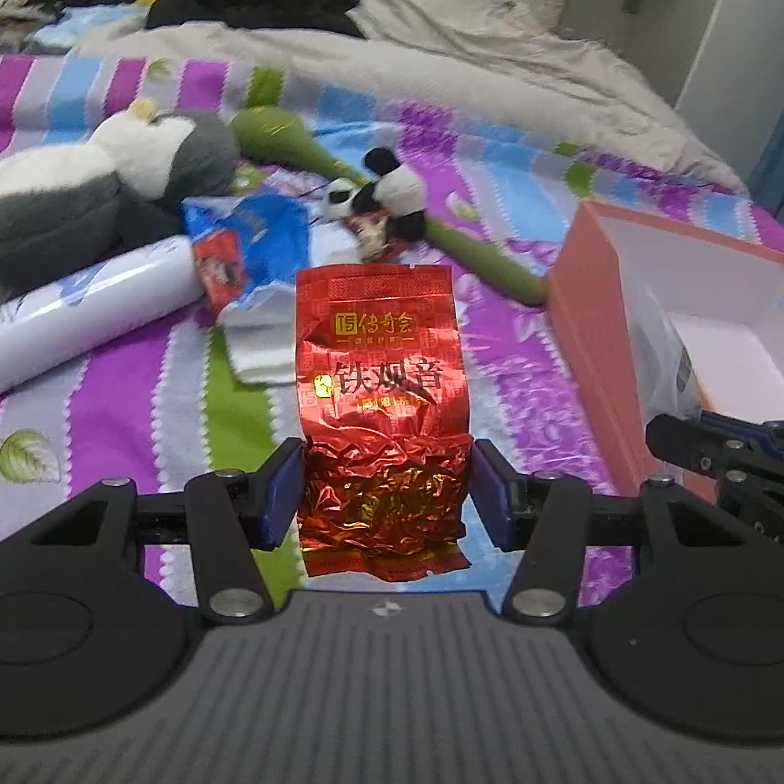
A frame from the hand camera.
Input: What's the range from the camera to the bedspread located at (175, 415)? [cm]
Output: ~32.4 cm
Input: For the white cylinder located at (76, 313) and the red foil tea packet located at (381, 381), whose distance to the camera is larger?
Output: the white cylinder
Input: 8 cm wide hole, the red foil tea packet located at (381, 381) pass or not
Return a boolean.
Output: true
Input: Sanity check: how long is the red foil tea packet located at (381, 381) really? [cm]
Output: ~9.2 cm
